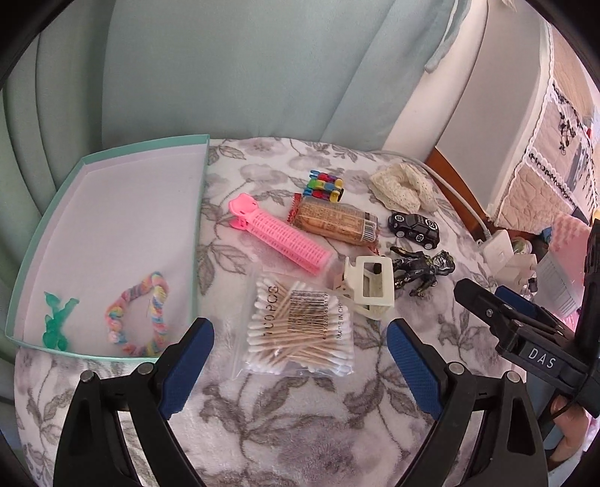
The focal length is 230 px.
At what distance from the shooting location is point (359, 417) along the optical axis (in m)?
0.137

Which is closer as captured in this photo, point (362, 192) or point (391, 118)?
point (362, 192)

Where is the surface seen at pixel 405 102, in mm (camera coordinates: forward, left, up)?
(297, -183, 266)

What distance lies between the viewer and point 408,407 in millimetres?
143

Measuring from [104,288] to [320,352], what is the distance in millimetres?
193

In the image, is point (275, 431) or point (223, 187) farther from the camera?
point (223, 187)

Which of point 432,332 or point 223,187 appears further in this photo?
point 223,187

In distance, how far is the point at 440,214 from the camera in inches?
12.37

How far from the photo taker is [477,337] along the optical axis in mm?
191

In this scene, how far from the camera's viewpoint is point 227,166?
0.923 feet

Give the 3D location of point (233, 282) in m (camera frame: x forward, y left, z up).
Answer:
(0.187, 0.054, -0.021)

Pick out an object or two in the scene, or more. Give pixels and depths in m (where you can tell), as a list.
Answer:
- mint-green shallow tray (200, 209): 0.206 m
- pastel braided bracelet (141, 314)

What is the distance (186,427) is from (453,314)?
0.267m

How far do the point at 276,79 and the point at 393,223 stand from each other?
253 millimetres

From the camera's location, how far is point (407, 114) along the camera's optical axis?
341 millimetres

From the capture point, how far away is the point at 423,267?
0.205 m

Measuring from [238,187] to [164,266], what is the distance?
130mm

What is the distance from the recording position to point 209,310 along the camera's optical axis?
16.8 cm
